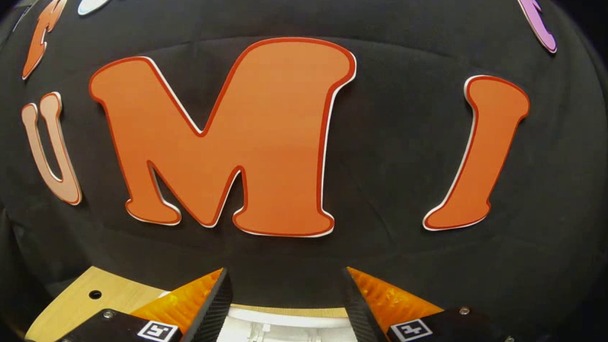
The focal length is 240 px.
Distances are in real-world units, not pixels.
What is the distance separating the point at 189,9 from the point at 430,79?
289 mm

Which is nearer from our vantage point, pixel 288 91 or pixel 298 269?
pixel 288 91

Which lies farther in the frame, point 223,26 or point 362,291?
point 223,26

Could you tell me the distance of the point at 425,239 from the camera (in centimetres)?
34.6

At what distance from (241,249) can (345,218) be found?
176 millimetres

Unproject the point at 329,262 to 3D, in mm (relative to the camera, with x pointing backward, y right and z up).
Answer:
(-365, 47, -175)

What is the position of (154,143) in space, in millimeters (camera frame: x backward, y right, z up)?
(-245, -186, 41)

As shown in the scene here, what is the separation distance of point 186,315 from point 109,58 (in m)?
0.342

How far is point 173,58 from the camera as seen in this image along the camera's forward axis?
0.660 feet

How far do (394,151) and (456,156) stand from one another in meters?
0.101

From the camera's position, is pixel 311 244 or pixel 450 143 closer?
pixel 450 143

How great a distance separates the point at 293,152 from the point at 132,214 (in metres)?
0.305

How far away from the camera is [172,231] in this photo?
0.332 m

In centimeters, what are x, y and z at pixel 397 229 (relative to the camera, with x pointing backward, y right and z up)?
(-32.8, 14.7, -10.0)

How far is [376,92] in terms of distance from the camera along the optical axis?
22.8cm

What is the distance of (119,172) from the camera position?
272 mm

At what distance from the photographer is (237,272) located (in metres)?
0.389

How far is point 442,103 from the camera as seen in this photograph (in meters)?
0.231

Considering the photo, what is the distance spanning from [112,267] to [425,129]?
837 mm

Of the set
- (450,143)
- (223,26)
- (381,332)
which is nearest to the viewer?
(381,332)

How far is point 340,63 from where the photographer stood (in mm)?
210

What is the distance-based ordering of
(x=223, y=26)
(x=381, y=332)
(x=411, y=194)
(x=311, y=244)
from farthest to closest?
(x=311, y=244) → (x=411, y=194) → (x=223, y=26) → (x=381, y=332)

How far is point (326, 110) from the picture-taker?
23.3cm
